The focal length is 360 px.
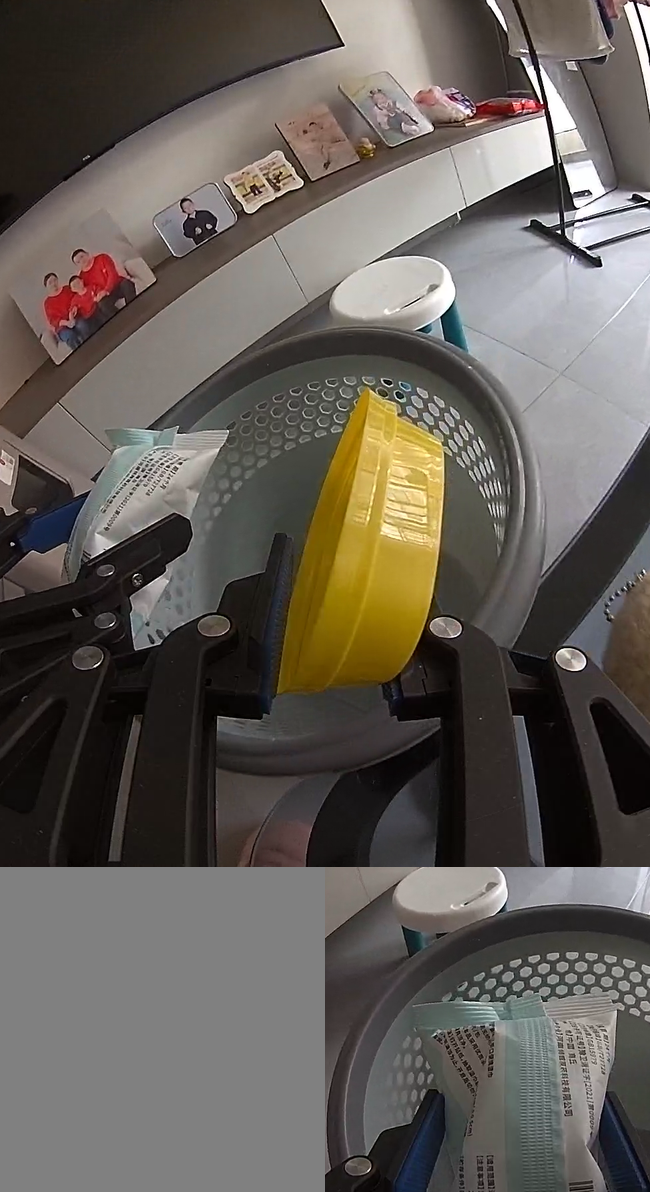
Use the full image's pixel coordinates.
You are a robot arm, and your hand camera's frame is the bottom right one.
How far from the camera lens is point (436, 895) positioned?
2.375ft

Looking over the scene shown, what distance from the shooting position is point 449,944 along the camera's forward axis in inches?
9.09

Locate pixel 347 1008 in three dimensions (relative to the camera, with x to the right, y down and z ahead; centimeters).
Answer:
(-34.1, -4.8, 83.3)

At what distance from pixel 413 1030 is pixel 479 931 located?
7.9 cm

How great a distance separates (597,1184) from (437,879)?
79.0 centimetres

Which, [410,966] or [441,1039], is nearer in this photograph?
[441,1039]

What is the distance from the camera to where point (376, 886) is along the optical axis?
2.455 feet

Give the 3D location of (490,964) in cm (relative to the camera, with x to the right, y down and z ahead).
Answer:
(0.2, -4.6, 25.6)

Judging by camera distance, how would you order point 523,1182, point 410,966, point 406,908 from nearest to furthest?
point 523,1182 < point 410,966 < point 406,908

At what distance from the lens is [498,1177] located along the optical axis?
87mm

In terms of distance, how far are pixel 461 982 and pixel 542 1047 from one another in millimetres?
155

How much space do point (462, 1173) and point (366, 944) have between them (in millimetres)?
973

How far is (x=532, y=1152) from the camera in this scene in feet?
0.29

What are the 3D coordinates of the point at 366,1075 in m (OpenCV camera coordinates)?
(-0.067, 0.026, 0.193)

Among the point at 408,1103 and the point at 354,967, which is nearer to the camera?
the point at 408,1103

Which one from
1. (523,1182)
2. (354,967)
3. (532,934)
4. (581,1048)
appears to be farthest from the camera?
(354,967)

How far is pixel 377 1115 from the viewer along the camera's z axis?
195 mm

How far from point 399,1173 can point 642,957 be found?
22.4 centimetres

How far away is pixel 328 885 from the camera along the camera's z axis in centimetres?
64.3

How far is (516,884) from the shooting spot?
3.522ft

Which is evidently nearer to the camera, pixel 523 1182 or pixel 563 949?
pixel 523 1182

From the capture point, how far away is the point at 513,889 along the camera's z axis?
105.6cm

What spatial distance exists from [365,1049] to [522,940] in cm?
13.2
